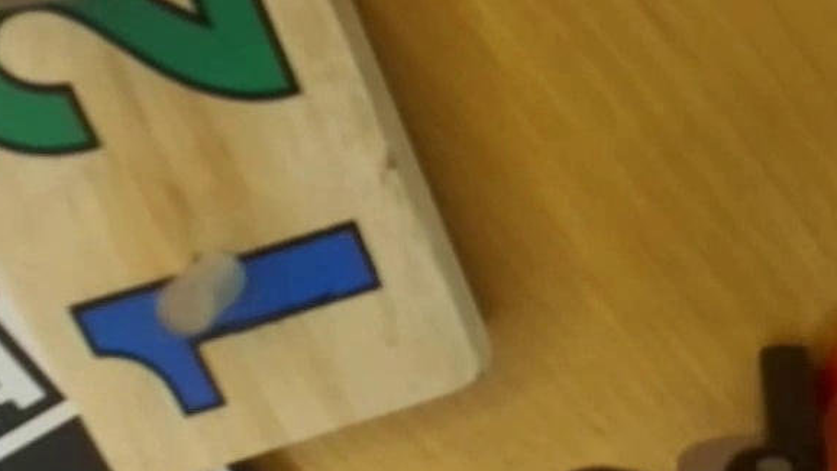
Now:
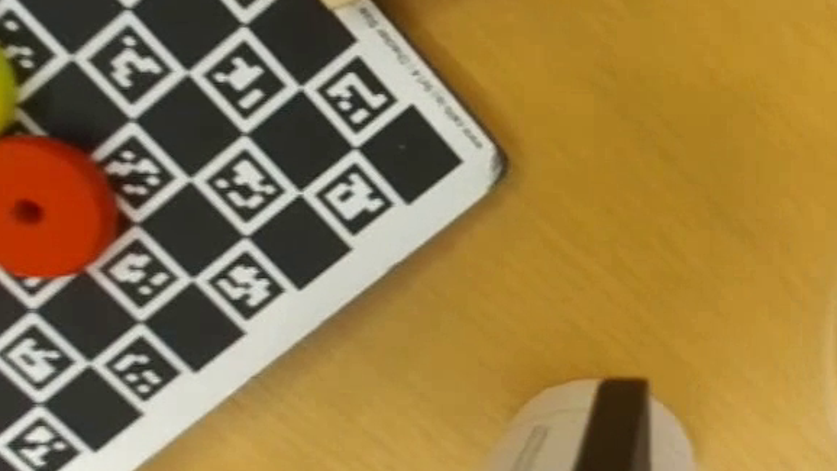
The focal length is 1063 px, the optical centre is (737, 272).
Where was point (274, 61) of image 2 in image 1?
out of view
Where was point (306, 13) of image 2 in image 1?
[90, 468]
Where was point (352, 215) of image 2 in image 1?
out of view
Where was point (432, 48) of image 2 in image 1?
out of view
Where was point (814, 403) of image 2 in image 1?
out of view
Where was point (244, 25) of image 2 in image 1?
out of view
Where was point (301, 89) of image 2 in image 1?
out of view
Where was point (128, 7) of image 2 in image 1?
out of view
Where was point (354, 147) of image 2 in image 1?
out of view
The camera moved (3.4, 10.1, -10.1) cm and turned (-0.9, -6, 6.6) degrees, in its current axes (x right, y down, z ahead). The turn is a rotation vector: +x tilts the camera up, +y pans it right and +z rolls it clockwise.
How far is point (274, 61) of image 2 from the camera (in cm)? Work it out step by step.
In image 1: out of view, so can't triangulate
Estimated depth: about 27.3 cm
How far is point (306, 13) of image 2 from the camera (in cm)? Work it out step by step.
In image 1: (90, 468)
Lens distortion: small
Corrected for the turn = (90, 468) rotated by (0.9, 6, -6.6) degrees = (259, 503)
Disparity in y = 503 - 13 = 490 px
Pixels from centre = 503 - 272 = 231 px
Depth = (focal length * move down - pixels from centre * move ahead) / disparity = (1063 * 10.1 - 231 * (-10.1)) / 490 = (10736.3 - (-2333.1)) / 490 = 13069.4 / 490 = 26.7 cm
